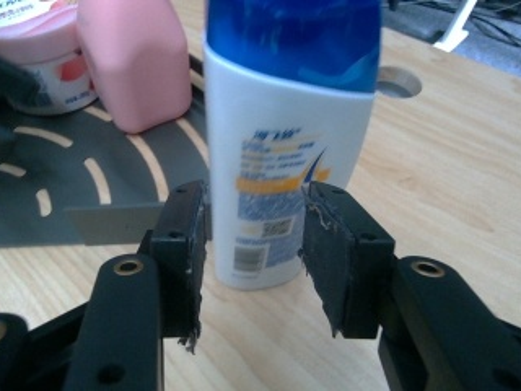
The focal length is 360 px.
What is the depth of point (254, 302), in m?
0.203
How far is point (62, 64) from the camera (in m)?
0.265
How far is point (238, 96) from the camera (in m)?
0.099
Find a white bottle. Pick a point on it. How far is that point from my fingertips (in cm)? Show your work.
Where the fingertips would meet: pixel (248, 215), depth ≈ 11.2 cm
White bottle: pixel (284, 153), depth ≈ 11.5 cm
Ahead = object depth − fingertip depth = 11.5 − 11.2 = 0.3 cm
Right of the fingertips ≈ 1.2 cm
Down from the fingertips ≈ -2.0 cm
Straight-line distance = √(ahead² + right² + down²) = √(0.3² + 1.2² + (-2.0)²) = 2.4 cm
